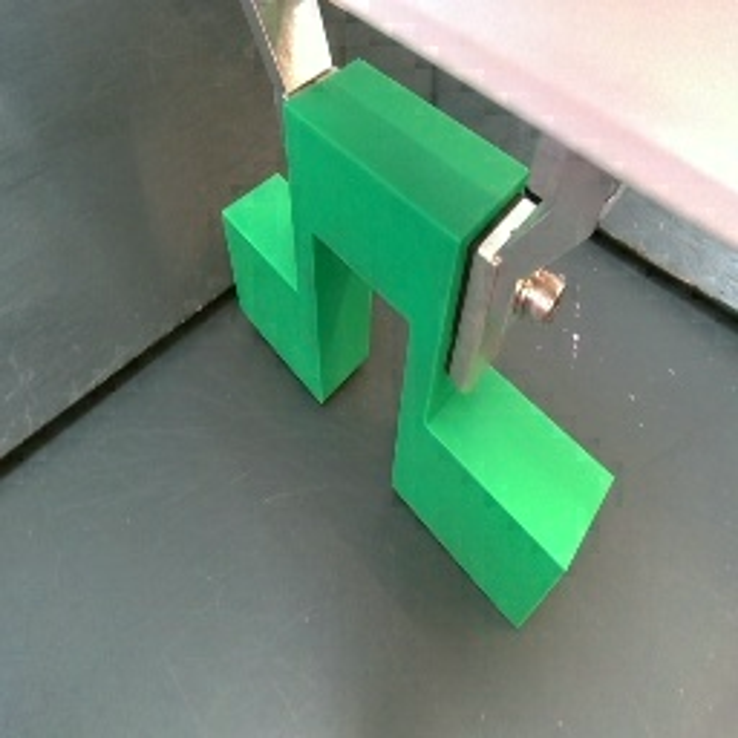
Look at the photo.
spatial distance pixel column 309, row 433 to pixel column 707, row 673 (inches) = 6.1
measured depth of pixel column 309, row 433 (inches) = 7.7
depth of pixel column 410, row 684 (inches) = 5.8
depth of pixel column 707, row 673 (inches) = 5.9
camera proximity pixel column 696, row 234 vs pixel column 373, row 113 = pixel column 373, row 113
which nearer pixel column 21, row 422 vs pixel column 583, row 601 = pixel column 583, row 601
